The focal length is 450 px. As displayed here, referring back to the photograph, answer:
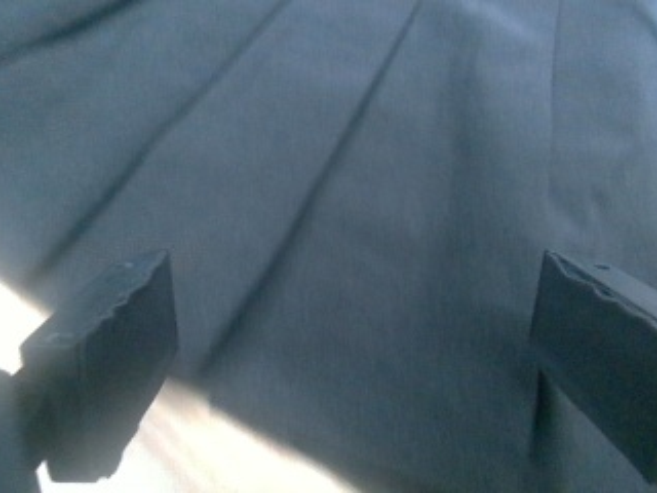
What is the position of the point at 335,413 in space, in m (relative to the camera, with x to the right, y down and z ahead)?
(0.002, 0.044, 0.118)

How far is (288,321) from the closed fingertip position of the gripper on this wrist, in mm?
33

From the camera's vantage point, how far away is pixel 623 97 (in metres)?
0.175

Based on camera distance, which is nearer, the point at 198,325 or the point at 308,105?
the point at 198,325

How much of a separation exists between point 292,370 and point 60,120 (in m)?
0.141

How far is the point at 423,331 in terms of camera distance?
13.2cm

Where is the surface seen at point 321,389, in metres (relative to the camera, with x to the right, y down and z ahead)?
(-0.002, 0.039, 0.122)

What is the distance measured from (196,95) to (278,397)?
0.128 metres

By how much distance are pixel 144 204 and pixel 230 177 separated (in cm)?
3.3

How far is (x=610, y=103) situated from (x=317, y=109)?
11.3cm

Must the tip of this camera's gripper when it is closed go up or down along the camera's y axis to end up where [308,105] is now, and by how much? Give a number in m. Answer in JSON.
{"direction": "up", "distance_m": 0.063}

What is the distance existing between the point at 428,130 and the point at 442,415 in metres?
0.106

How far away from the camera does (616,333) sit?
73 mm

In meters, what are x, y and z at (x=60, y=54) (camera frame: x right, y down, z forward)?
(-0.118, -0.084, 0.190)

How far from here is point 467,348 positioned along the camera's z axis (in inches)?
4.98

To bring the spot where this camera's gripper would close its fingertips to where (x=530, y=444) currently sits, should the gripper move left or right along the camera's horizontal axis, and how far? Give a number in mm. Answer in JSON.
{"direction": "right", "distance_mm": 44}

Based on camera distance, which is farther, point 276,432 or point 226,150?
point 226,150

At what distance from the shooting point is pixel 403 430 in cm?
11.3

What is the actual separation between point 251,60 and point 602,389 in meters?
0.173

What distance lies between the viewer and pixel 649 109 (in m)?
0.172

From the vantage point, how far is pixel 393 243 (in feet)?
0.498

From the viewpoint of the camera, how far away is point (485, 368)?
0.400 ft

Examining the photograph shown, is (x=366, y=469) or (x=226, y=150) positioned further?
(x=226, y=150)

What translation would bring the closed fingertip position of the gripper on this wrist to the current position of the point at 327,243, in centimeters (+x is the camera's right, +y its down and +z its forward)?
(-0.5, -0.7, 4.1)

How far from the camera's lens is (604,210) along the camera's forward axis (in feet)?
0.491
